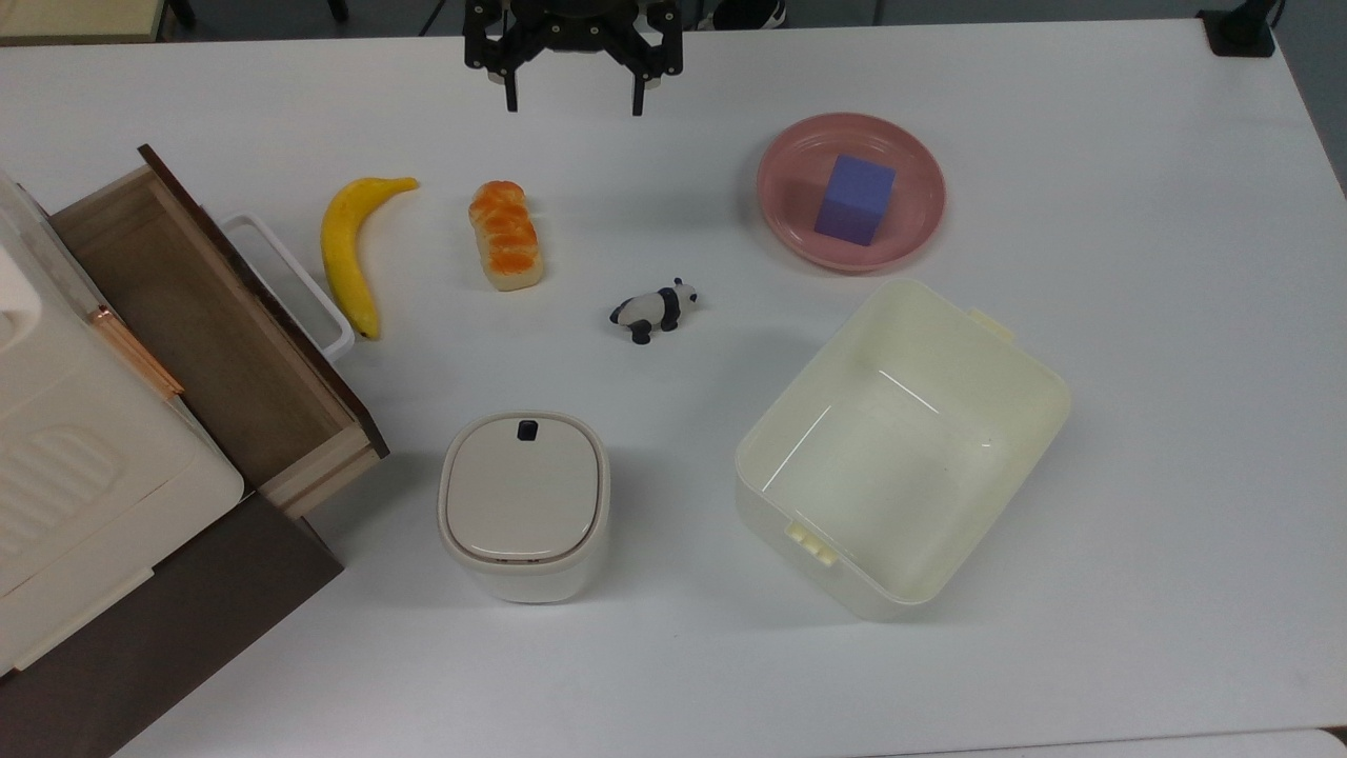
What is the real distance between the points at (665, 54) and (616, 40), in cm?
3.9
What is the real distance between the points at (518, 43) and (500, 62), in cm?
2.0
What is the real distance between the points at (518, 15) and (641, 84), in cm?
10.3
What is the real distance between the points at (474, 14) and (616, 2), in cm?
9.6
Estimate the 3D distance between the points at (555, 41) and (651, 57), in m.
0.075
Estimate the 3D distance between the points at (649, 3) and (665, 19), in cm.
1.4
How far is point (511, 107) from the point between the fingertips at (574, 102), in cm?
4.7
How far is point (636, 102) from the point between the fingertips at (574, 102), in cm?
4.9
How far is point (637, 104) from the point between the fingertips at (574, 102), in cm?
4.9
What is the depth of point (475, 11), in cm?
60.5
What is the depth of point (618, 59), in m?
0.641
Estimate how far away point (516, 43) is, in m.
0.636
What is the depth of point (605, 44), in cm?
62.9
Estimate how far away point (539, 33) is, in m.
0.615
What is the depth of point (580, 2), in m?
0.572
